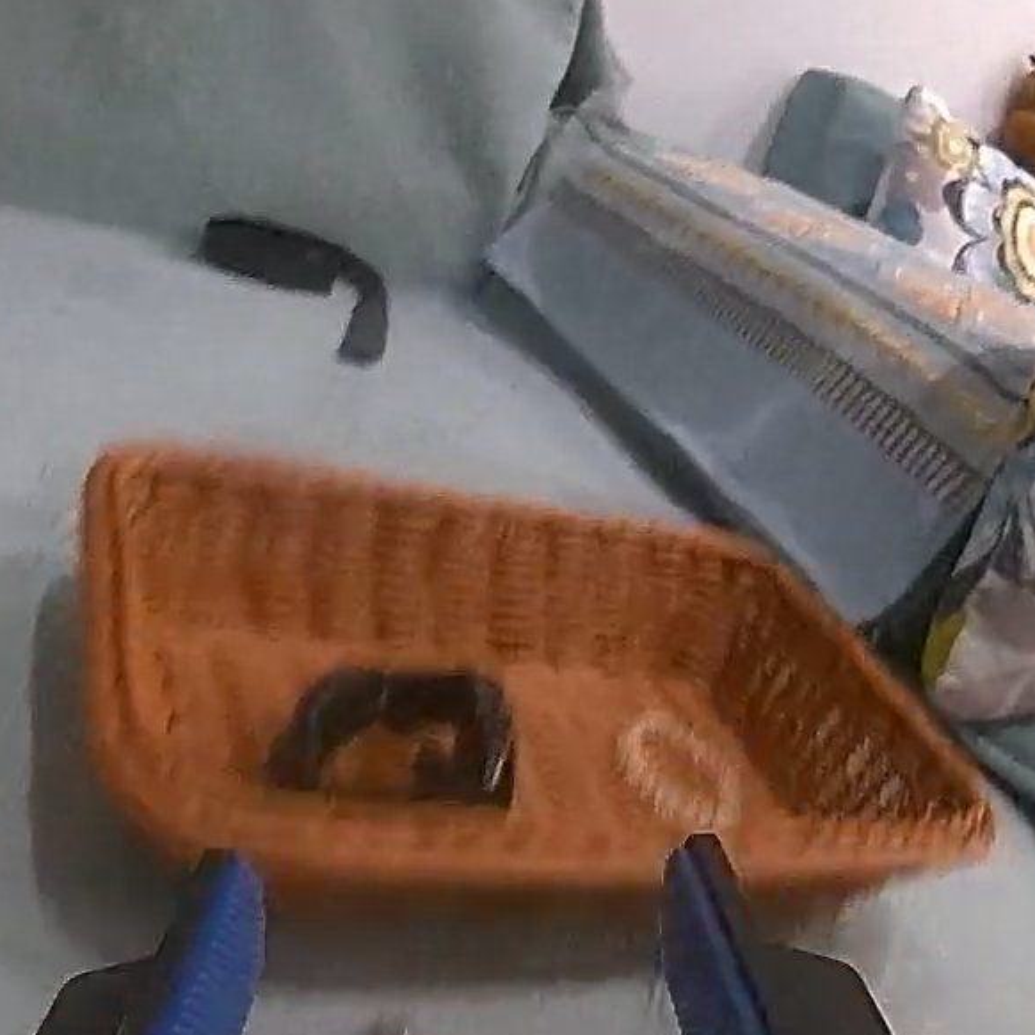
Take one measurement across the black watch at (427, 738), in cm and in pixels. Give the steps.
Actual size ~ 6.6 cm
Edges: (278, 736), (513, 740)
Size in the image = sqrt((513 - 278)**2 + (740 - 736)**2) = 235 px
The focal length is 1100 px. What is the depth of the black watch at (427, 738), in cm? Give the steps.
Depth = focal length * actual size / size in the image = 1100 * 6.6 / 235 = 30.9 cm
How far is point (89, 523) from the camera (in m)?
0.312
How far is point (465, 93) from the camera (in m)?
1.123
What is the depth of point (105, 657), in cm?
26.2
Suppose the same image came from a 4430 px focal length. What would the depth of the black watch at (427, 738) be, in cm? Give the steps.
Depth = focal length * actual size / size in the image = 4430 * 6.6 / 235 = 124.4 cm
